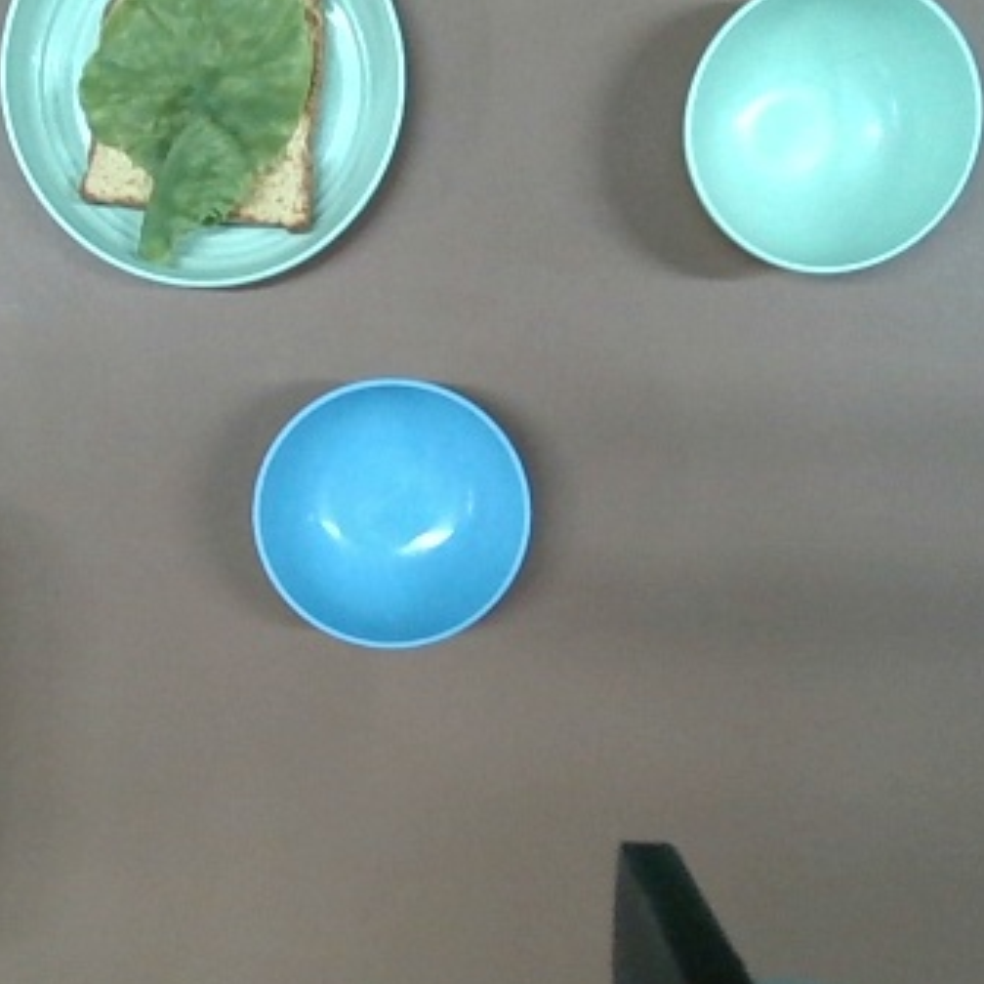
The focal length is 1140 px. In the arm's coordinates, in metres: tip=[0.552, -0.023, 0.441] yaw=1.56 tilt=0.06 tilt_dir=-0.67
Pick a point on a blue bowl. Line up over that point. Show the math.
Blue bowl: at (393, 484)
Going straight down, the gripper lands at: (366, 480)
Error right in the image ≈ 0.014 m
Error up in the image ≈ -0.002 m
Image right, in the arm's axes = (cos(yaw), sin(yaw)) = (cos(1.56), sin(1.56)) = (0.011, 1.000)
Image up, in the arm's axes = (-sin(yaw), cos(yaw)) = (-1.000, 0.011)
Move = error right × image right + error up × image up = 0.014 × (0.011, 1.000) + (-0.002) × (-1.000, 0.011) = (0.002, 0.014) m
Goal = tip + move = (0.552, -0.023) + (0.002, 0.014) = (0.554, -0.009) m
Distance to move = √(0.002² + 0.014²) = 0.014 m
Lined up before moving (within 0.02 m)? 0.014 < 0.02, so yes
